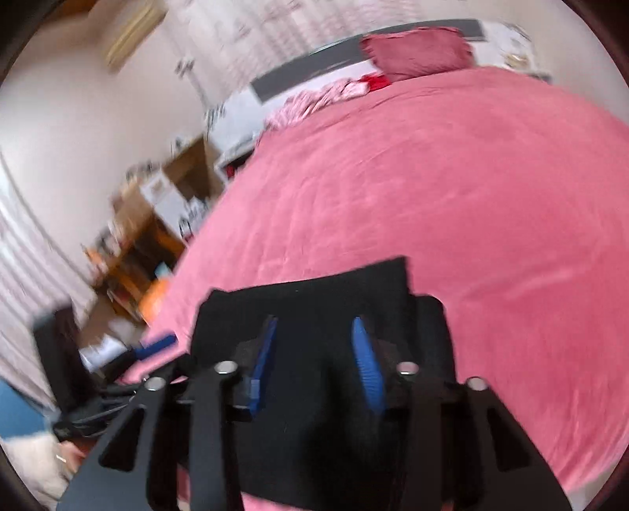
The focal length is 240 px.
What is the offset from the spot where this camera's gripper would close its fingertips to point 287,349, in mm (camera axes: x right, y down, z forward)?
(-33, 61, 130)

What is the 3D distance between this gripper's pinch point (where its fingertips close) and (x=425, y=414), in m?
0.080

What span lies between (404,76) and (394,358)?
169.2cm

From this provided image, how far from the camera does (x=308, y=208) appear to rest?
464mm

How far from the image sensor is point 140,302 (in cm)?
107.9

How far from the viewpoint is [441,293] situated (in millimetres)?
236

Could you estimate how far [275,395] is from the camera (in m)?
0.223

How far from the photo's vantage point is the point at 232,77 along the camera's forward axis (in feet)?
4.544

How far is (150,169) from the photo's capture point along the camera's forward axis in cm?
141.8

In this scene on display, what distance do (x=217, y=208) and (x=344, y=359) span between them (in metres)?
0.704

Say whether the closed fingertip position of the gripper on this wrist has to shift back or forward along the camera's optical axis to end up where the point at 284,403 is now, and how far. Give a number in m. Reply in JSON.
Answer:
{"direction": "forward", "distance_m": 0.084}

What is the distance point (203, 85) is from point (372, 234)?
2.101 m

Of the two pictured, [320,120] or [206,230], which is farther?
[320,120]

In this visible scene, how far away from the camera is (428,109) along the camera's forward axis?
23.47 inches

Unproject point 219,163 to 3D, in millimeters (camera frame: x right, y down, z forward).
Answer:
(-759, -779, 1671)

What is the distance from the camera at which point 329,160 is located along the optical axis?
1.923 feet

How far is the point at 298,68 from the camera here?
4.254 feet

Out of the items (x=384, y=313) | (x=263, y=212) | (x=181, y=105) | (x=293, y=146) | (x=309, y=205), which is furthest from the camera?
(x=181, y=105)

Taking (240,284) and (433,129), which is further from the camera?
(433,129)

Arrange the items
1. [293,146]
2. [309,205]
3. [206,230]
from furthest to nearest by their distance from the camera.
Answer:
[293,146] > [206,230] > [309,205]

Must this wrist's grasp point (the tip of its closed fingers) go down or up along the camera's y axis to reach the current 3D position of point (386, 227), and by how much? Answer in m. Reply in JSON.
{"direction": "up", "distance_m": 0.089}

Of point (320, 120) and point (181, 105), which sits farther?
point (181, 105)

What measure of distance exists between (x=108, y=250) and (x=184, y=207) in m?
0.680

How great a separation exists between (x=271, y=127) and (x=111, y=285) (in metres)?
1.436

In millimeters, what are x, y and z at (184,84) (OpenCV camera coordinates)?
(-1150, -1563, 1437)

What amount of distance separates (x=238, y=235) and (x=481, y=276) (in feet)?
1.596

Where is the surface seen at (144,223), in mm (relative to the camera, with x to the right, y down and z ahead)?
(-1090, -255, 1241)
